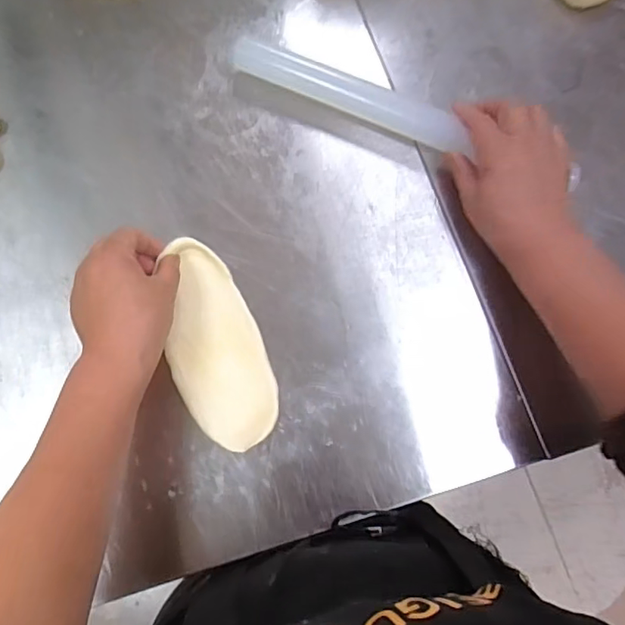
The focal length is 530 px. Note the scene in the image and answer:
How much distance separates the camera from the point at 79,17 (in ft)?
1.646

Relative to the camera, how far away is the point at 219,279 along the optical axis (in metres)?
0.434

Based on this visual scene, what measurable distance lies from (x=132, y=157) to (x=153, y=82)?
0.083 metres

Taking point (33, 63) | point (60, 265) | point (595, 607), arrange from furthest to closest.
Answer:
point (595, 607), point (33, 63), point (60, 265)

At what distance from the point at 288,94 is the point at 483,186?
202 millimetres

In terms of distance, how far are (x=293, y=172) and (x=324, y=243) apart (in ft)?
0.242

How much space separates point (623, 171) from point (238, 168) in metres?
0.341

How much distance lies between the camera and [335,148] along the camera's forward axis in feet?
1.564

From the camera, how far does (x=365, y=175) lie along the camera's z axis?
47.0 cm

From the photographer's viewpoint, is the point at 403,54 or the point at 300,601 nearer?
the point at 300,601

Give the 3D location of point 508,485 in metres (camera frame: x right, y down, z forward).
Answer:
(0.454, 0.399, 1.266)

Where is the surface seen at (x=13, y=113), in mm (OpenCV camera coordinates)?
(-281, -187, 477)

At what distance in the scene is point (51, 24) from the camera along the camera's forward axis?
498 millimetres

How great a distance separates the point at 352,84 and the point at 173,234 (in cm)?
21.3

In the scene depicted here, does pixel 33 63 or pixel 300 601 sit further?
pixel 33 63

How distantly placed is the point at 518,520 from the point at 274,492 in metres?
1.027

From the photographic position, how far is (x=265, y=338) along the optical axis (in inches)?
16.96

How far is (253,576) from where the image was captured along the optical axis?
355 millimetres

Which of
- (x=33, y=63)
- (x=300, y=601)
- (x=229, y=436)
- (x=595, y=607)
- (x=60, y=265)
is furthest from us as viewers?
(x=595, y=607)

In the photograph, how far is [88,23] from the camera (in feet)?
1.642

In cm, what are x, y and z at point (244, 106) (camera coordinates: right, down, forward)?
(-6.3, -19.3, 48.3)

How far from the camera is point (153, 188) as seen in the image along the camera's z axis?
456 mm

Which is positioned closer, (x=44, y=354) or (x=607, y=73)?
(x=44, y=354)
